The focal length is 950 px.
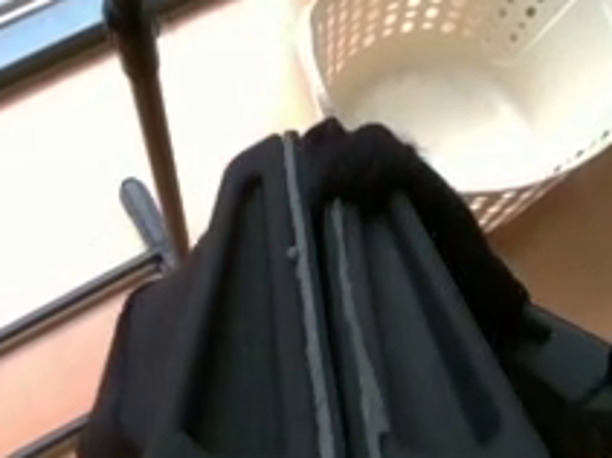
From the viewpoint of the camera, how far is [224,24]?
1.50 metres

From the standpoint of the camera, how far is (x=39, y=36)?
4.649ft

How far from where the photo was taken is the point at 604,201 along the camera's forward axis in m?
1.44

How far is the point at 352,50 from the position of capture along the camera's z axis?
137.5 centimetres

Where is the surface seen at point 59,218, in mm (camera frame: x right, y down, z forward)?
(-365, -16, 1374)

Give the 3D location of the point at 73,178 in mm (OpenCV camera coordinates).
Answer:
(-349, -77, 1397)

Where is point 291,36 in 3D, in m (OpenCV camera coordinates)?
(-0.026, -0.307, 1.503)

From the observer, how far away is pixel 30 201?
1.38 metres

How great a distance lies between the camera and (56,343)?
1312 mm

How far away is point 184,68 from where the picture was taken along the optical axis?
1471 mm

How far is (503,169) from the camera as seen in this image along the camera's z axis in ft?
4.65

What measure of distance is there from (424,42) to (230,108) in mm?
308

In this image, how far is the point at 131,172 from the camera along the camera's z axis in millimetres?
1403
